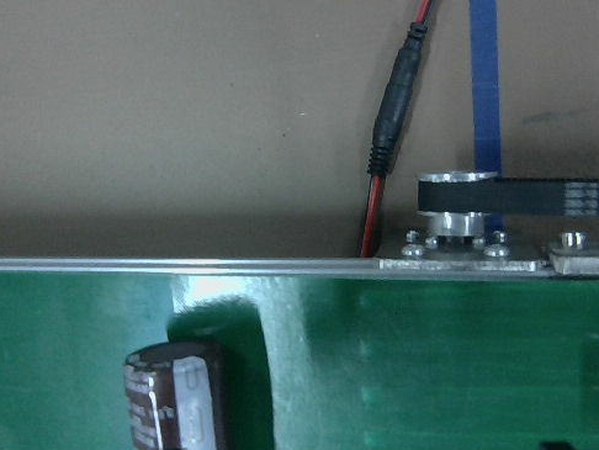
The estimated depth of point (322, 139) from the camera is 24.1 centimeters.
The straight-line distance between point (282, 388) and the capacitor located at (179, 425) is 3.5 centimeters.
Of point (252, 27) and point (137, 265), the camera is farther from point (252, 27).
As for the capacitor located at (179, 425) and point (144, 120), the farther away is point (144, 120).
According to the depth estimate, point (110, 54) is 25.9 centimeters from the camera.
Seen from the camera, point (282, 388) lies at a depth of 18.3 centimeters.
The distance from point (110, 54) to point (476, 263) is 18.7 centimeters.
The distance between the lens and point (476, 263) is 16.4 centimeters.
